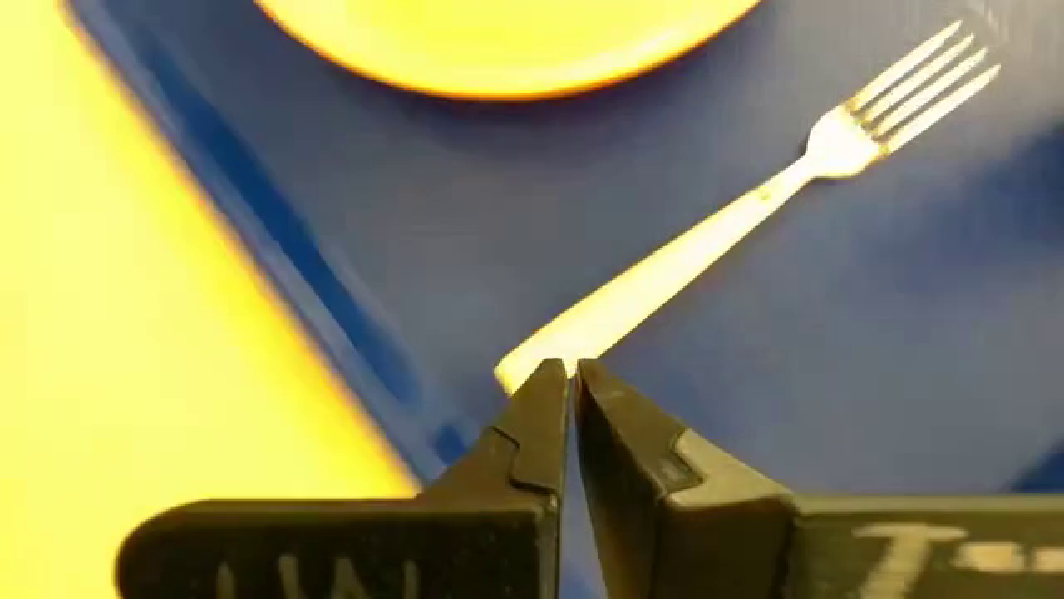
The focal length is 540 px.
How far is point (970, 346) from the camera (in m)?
0.190
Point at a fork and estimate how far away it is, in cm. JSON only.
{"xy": [891, 110], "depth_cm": 19.8}
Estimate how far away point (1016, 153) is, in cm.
19.5
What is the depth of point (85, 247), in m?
0.221
